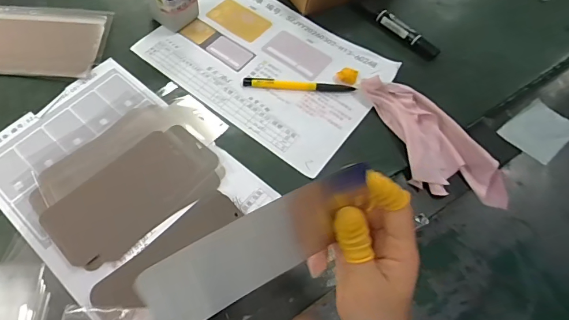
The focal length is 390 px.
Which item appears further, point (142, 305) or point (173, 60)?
point (173, 60)

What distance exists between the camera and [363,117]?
490 millimetres

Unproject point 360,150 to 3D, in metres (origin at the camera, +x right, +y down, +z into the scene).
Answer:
(0.084, -0.013, 0.470)

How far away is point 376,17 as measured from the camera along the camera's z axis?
0.568 metres

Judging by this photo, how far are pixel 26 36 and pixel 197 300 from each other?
403 mm

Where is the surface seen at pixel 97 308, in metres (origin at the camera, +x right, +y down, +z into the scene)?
(-0.167, 0.132, 0.335)

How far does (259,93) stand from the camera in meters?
0.485

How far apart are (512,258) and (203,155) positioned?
116.6cm

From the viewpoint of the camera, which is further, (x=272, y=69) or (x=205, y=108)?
(x=272, y=69)

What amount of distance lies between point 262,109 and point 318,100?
7.3 cm

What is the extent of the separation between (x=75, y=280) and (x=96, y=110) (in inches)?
7.67

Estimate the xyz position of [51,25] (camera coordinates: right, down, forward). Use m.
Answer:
(-0.318, -0.184, 0.478)

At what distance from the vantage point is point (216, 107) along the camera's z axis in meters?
0.467

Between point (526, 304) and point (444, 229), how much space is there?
27.1 cm

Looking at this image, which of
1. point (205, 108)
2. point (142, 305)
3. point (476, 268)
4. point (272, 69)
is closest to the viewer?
point (142, 305)

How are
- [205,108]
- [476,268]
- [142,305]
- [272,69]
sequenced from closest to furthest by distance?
[142,305] < [205,108] < [272,69] < [476,268]

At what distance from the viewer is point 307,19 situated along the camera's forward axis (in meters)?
0.557

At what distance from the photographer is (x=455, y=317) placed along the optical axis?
117.1 cm

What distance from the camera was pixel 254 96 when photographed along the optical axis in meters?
0.483

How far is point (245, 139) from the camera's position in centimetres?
45.4

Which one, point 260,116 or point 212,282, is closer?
point 212,282

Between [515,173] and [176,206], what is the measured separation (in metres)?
1.236

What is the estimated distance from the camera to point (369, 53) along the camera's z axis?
1.755 feet
